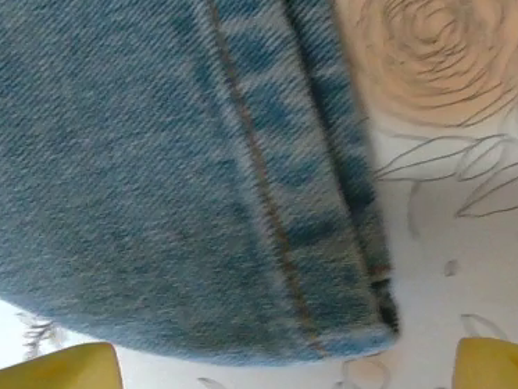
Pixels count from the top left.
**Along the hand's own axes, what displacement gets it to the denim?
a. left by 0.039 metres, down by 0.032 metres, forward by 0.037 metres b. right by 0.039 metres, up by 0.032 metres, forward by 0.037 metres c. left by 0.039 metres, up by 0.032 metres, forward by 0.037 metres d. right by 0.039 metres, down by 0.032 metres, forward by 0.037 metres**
c.

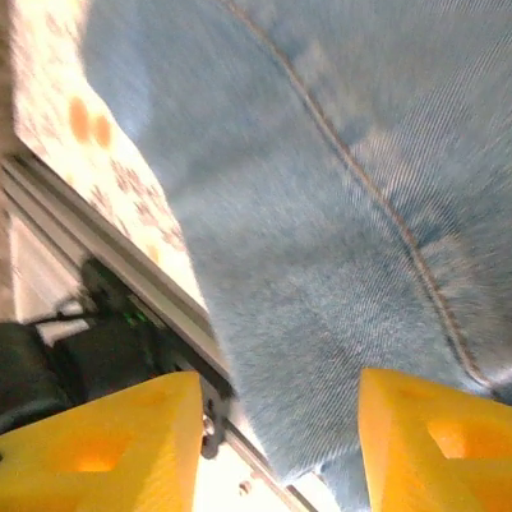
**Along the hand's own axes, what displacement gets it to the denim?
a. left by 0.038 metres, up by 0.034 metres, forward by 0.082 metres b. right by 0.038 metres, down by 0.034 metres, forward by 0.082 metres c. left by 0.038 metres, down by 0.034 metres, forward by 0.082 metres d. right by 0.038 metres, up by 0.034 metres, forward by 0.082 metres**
d.

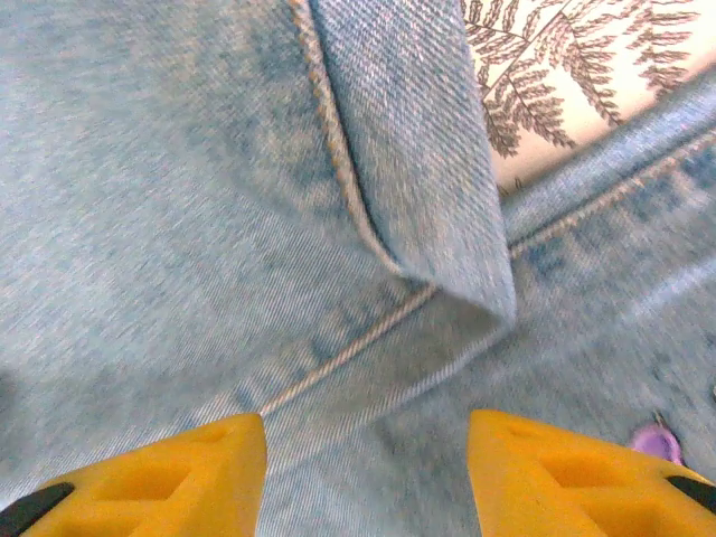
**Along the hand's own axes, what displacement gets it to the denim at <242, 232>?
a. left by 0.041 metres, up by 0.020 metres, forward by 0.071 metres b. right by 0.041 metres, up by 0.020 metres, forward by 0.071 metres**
a.

